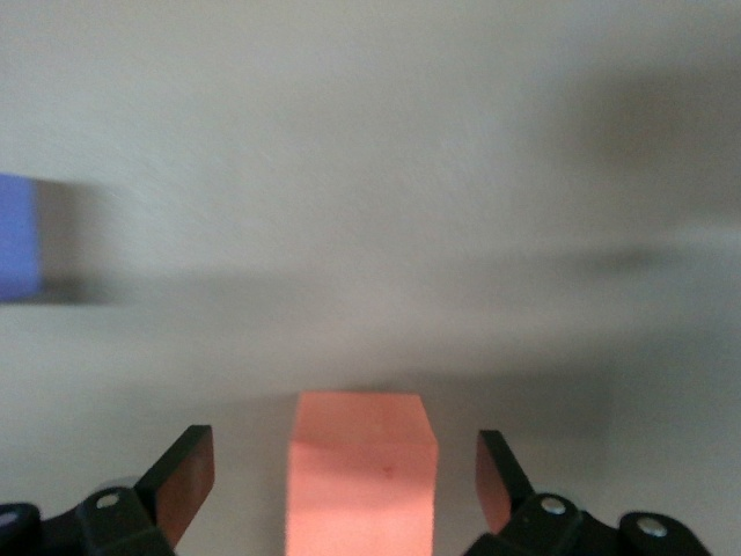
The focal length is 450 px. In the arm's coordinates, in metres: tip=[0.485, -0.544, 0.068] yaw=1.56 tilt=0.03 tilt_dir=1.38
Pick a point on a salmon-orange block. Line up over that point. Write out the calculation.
Salmon-orange block: pixel (360, 475)
Spot straight below the gripper: (347, 429)
Offset right in the picture ≈ 0.005 m
Offset up in the picture ≈ -0.015 m
Picture right, in the arm's axes = (cos(yaw), sin(yaw)) = (cos(1.56), sin(1.56)) = (0.011, 1.000)
Picture up, in the arm's axes = (-sin(yaw), cos(yaw)) = (-1.000, 0.011)
Move = offset right · picture right + offset up · picture up = 0.005 · (0.011, 1.000) + (-0.015) · (-1.000, 0.011) = (0.015, 0.005) m
New position = tip + move = (0.485, -0.544) + (0.015, 0.005) = (0.500, -0.539) m
Distance to move = √(0.015² + 0.005²) = 0.016 m
Already lined up (within 0.02 m)? 0.016 < 0.02, so yes
